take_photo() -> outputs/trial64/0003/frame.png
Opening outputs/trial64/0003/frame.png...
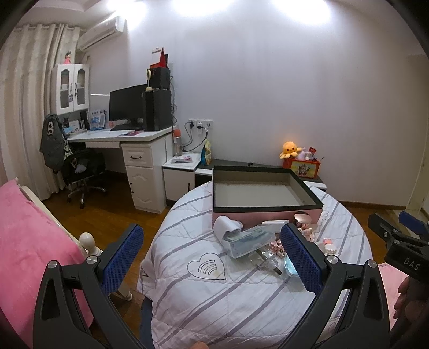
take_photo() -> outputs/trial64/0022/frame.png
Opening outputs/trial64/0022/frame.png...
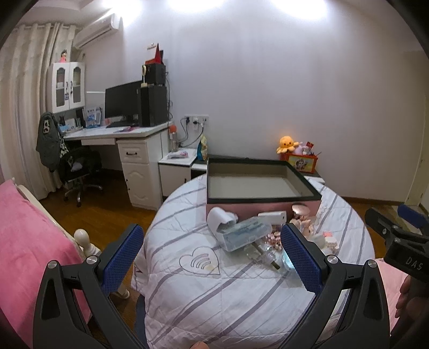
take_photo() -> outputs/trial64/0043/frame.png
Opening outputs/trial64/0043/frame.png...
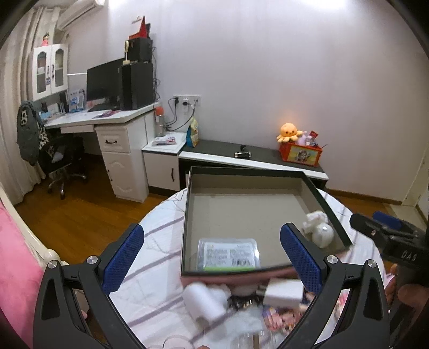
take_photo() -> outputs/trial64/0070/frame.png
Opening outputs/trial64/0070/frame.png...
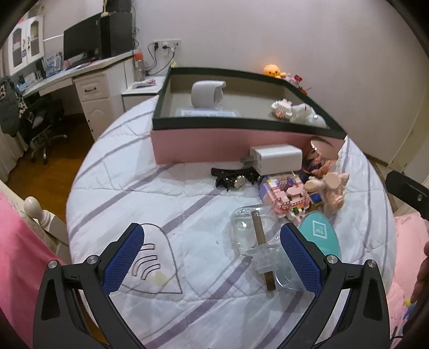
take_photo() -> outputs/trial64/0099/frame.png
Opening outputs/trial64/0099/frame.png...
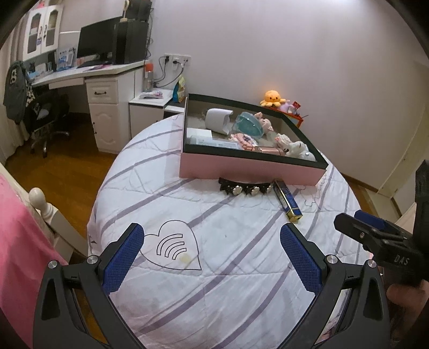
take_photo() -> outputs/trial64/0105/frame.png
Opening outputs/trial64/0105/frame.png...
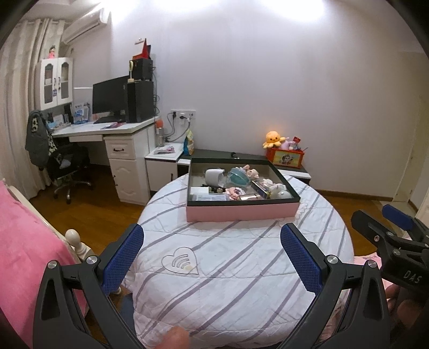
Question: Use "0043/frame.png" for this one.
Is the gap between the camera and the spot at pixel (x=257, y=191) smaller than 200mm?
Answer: Nope

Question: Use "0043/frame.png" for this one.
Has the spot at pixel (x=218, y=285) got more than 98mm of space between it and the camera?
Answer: Yep

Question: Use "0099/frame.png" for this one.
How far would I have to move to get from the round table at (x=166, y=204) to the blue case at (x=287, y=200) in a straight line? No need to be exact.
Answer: 179mm

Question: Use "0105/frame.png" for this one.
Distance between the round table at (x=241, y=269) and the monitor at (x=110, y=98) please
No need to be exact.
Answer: 1788mm

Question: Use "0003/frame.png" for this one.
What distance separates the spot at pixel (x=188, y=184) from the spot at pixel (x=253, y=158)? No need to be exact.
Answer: 680mm

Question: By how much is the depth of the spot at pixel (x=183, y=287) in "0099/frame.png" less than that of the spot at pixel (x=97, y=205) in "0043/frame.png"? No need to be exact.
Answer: 1057mm

